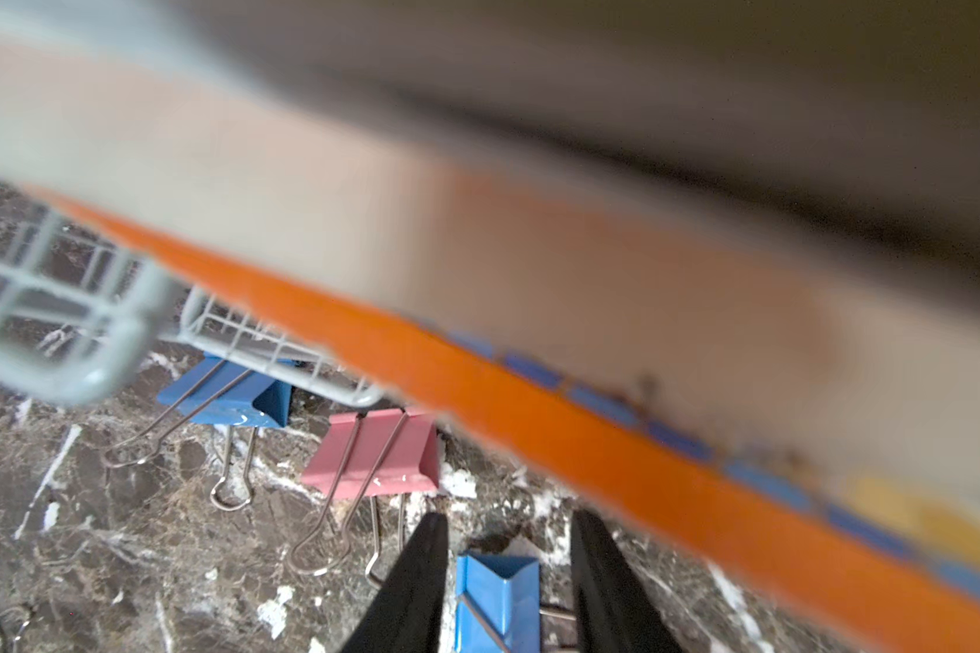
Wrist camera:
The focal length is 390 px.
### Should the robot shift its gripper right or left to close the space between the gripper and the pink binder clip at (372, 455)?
Left.

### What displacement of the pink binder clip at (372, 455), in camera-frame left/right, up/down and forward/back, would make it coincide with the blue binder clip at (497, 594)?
5.1 cm to the right, 4.8 cm down, 0.8 cm back.

